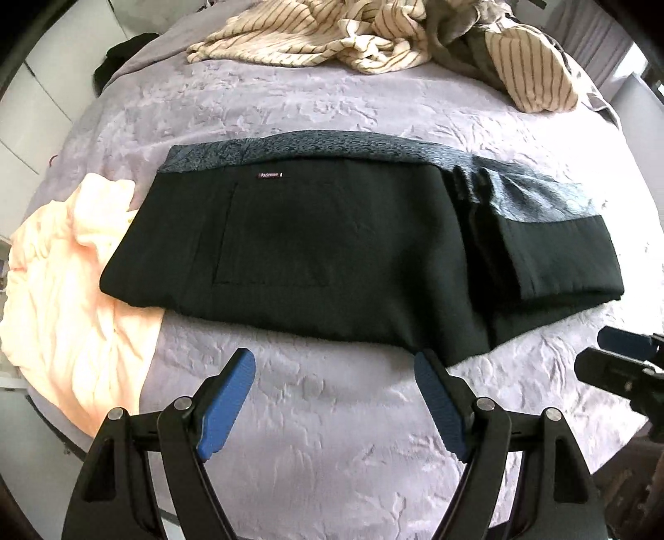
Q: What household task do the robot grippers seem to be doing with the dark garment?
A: folding
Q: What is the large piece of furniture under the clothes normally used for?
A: sleeping
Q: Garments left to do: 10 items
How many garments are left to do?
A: 10 items
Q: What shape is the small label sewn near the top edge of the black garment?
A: a small rectangle
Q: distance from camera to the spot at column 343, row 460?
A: 17.5 cm.
